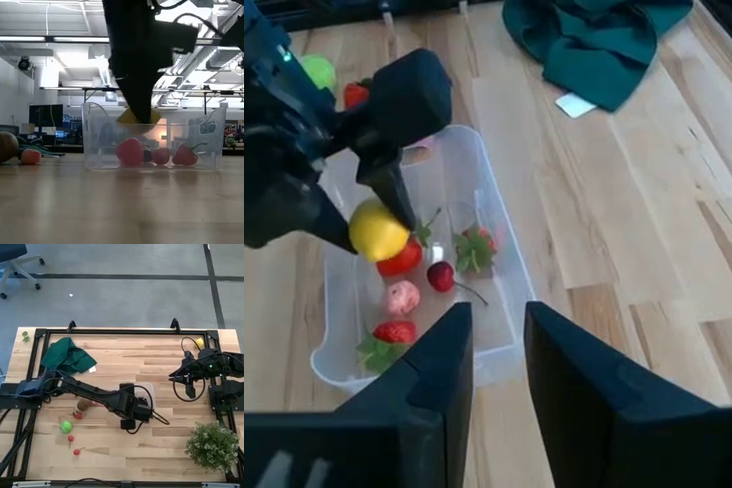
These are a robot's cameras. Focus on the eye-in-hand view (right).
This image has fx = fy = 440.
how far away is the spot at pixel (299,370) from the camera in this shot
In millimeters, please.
~334 millimeters

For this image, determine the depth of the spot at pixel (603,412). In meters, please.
~0.063 meters

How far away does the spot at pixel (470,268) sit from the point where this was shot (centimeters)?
~38.1 centimeters

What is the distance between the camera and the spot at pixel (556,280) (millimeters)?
~371 millimeters

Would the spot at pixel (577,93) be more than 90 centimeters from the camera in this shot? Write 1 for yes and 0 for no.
0

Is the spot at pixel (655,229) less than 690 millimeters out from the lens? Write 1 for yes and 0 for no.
1

